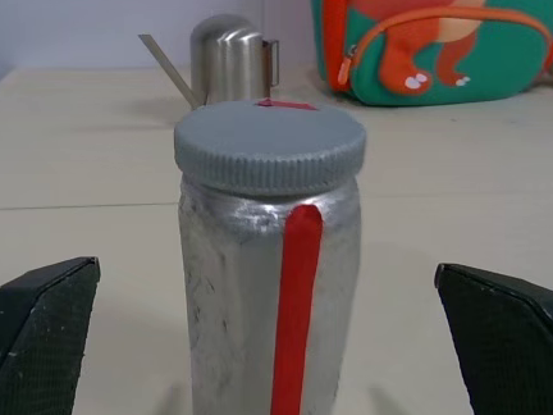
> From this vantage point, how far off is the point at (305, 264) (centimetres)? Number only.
12.1
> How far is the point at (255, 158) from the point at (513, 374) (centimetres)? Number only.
6.6
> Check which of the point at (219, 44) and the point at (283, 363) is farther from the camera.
point at (219, 44)
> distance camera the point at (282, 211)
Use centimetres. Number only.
11.7
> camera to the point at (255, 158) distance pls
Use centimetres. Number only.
11.5
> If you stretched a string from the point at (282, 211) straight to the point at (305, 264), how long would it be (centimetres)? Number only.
1.4
